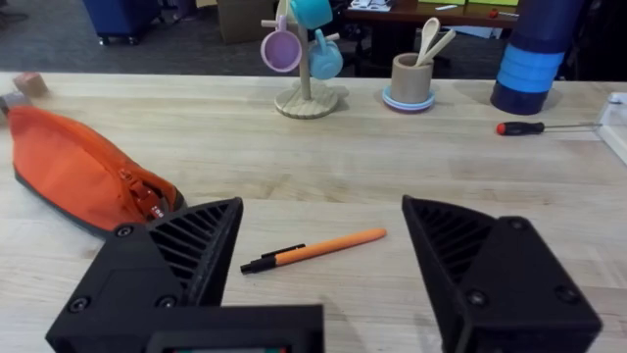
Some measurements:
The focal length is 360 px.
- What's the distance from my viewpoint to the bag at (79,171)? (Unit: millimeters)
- Roughly 342 mm
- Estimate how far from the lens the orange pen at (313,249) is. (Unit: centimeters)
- Roughly 34.1 cm
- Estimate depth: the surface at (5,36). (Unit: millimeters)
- Roughly 3487 mm
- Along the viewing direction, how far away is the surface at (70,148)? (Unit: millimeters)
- Roughly 354 mm
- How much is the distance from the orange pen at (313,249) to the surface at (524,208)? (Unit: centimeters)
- Roughly 23.5 cm
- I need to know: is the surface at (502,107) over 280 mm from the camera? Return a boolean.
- True
